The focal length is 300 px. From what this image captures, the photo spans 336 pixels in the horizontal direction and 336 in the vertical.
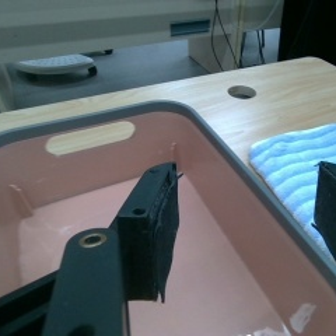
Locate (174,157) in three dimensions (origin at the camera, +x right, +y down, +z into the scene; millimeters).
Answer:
(8, -12, 345)

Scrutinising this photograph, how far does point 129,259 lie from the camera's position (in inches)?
2.95

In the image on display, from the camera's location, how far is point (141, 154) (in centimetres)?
34.1

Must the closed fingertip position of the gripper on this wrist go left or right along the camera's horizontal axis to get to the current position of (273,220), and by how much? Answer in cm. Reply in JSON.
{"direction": "right", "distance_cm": 4.6}

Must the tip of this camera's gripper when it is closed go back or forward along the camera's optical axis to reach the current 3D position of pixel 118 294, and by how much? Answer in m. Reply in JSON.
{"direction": "back", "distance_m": 0.057}

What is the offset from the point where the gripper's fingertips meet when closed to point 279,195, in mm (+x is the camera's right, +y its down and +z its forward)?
(92, 22, 202)

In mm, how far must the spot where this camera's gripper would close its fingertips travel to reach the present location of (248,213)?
133

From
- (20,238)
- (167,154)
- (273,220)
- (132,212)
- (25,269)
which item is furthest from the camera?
(167,154)

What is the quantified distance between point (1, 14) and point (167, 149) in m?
1.183

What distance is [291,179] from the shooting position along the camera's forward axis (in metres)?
0.316

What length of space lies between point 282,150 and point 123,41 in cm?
125.4

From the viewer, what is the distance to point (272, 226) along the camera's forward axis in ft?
0.681

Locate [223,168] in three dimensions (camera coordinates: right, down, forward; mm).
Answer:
(49, 1, 261)

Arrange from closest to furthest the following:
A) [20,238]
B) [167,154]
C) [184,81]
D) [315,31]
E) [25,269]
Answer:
[25,269] < [20,238] < [167,154] < [184,81] < [315,31]

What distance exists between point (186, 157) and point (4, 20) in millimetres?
1204

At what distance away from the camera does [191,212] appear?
313 millimetres

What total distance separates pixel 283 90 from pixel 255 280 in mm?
377

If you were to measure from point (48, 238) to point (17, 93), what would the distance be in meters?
1.677

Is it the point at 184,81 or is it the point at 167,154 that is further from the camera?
the point at 184,81

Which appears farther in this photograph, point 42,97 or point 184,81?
point 42,97

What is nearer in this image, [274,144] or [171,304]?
[171,304]

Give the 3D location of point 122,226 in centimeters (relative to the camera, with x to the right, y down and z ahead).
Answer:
(-1.0, 1.4, 7.3)

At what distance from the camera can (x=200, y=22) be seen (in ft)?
4.851

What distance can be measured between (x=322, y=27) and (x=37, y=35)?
1.194m

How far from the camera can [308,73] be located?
565 millimetres

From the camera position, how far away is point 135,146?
33.3 centimetres

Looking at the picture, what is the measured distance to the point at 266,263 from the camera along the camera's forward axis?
0.224 meters
